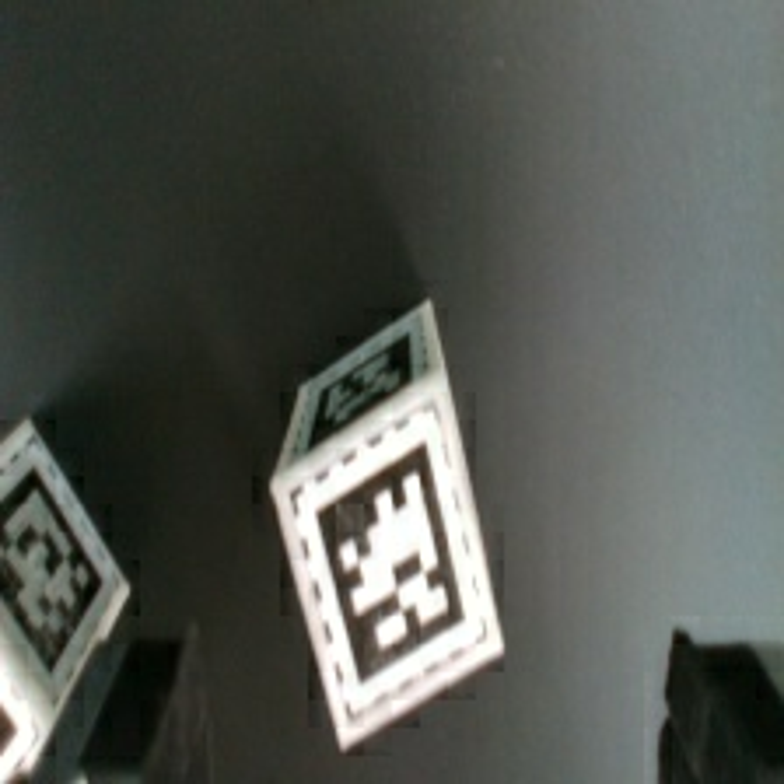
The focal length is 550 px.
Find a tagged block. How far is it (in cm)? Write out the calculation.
Pixel: (372, 484)
Edge pixels: (288, 547), (473, 507)
Apparent size = sqrt((473 - 288)^2 + (547 - 507)^2) = 189 px
Actual size ≈ 3.1 cm
Depth = focal length * actual size / apparent size = 550 * 3.1 / 189 = 9.0 cm
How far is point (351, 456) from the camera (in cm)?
9.1
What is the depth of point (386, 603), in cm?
9.5
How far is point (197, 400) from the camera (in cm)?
12.0
